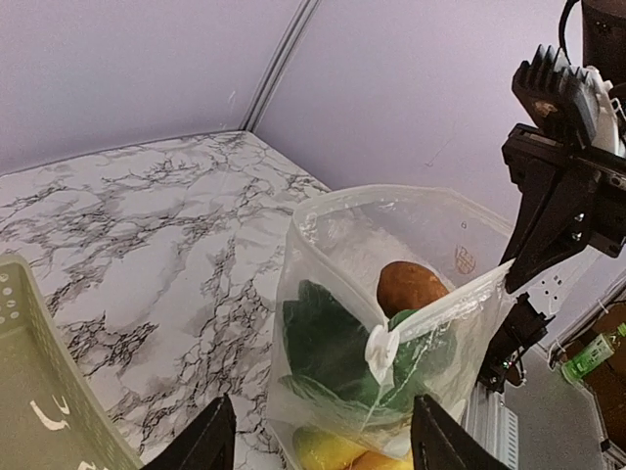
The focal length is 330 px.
I want to know how far the spot at pixel 156,337 is from the camera. (in cm) Just the number.
Answer:
29.5
I want to know how far the spot at pixel 550,340 is from the camera. (in cm) Just the number.
Answer:
71.0
I want to know how far the spot at pixel 182,18 is from the camera. (in cm) Just the number.
Answer:
44.4
I want to know how far the spot at pixel 520,87 is from the camera. (in cm) Just the number.
Answer:
11.8
I want to know how far the spot at pixel 171,436 is from the camera. (in cm) Just the number.
Answer:
23.0
